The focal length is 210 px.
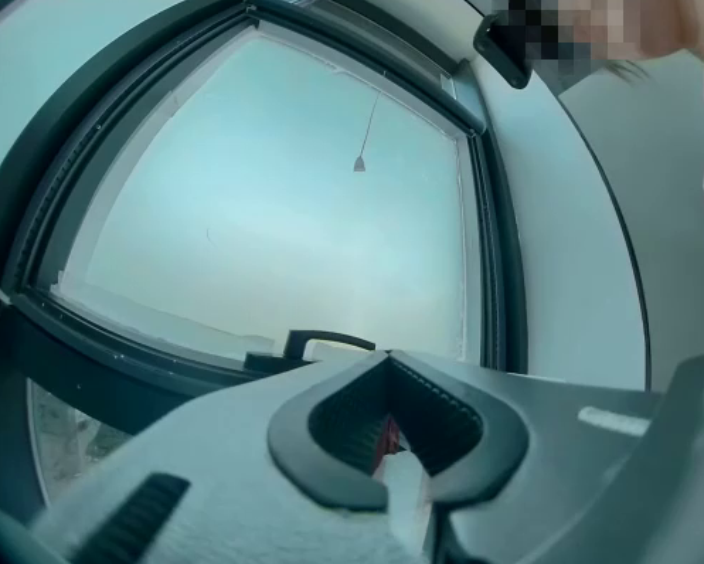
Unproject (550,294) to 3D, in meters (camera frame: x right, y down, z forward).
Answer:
(0.440, 0.044, 0.368)

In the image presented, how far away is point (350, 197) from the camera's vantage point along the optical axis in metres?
0.396

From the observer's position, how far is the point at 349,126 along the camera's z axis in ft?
1.367

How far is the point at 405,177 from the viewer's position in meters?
0.463

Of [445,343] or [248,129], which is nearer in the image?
[248,129]

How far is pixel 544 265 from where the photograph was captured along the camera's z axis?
384 mm

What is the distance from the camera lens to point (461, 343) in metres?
0.463

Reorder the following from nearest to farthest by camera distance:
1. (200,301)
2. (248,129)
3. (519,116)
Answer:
(200,301) → (248,129) → (519,116)

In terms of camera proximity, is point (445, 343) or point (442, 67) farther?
point (442, 67)

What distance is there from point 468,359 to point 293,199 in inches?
19.65

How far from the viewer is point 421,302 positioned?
43.2cm

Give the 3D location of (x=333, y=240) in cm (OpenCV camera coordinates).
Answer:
(-3.3, -7.3, 37.2)

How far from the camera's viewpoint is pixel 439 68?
0.706 metres

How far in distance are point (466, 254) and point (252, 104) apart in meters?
0.606

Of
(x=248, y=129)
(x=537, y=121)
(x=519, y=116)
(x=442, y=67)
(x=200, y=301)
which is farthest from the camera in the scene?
(x=442, y=67)

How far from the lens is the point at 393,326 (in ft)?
1.302

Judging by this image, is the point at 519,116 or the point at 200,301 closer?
the point at 200,301

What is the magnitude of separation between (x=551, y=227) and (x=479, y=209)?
0.192 metres

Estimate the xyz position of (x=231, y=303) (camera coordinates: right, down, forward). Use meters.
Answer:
(-0.172, 0.035, 0.296)

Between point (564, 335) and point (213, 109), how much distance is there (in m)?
0.847

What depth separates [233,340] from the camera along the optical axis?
28.9 cm

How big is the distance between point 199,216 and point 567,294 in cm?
70.9

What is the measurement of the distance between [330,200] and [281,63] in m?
0.408
